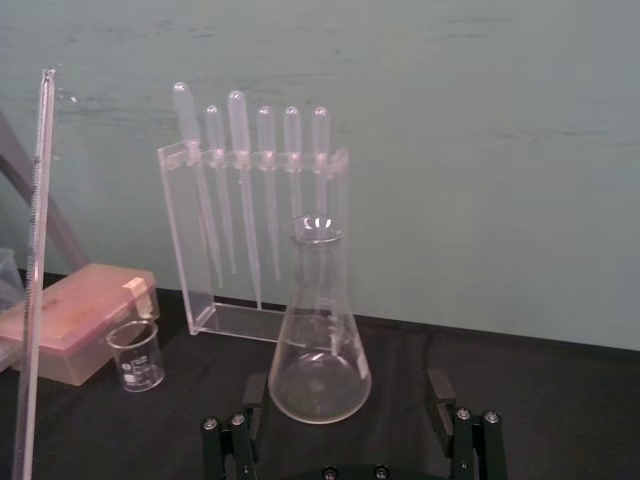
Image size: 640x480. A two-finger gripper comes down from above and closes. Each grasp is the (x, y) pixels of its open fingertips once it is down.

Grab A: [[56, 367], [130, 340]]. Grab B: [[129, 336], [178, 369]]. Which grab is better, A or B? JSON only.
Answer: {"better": "B", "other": "slips"}

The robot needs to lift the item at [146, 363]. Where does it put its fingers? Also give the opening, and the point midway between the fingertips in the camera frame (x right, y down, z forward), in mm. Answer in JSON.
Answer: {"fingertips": [[103, 373], [175, 347]], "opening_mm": 60, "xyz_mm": [-161, 100, 344]}

